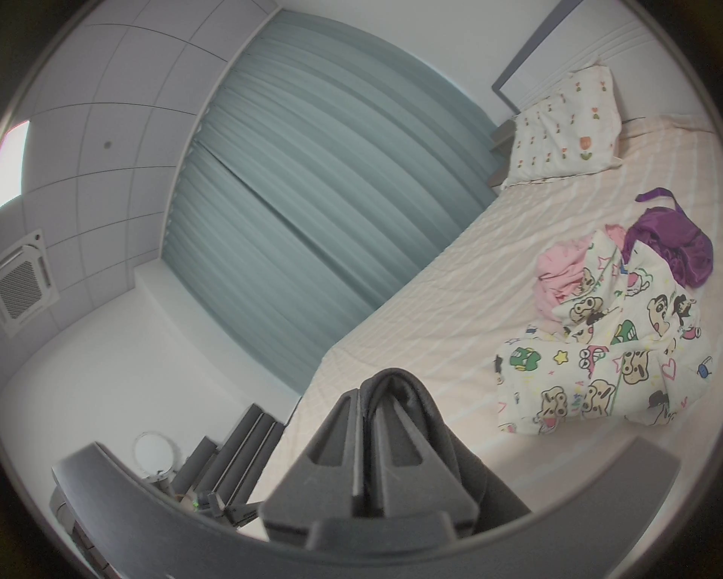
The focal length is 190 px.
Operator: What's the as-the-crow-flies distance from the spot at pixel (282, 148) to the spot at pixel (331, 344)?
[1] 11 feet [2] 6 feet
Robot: 2
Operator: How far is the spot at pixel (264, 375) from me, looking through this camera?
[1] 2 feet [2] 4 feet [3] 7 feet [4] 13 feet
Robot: 3
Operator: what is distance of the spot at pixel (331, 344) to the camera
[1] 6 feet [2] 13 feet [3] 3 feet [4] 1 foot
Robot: 1
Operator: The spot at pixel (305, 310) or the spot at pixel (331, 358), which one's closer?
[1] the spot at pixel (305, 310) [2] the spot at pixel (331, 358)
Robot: 2
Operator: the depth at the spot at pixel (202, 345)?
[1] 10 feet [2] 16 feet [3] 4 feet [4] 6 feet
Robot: 4
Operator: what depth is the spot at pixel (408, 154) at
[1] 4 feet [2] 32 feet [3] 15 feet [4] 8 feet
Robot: 1
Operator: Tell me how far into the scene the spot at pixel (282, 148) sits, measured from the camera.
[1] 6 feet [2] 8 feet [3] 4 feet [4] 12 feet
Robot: 3
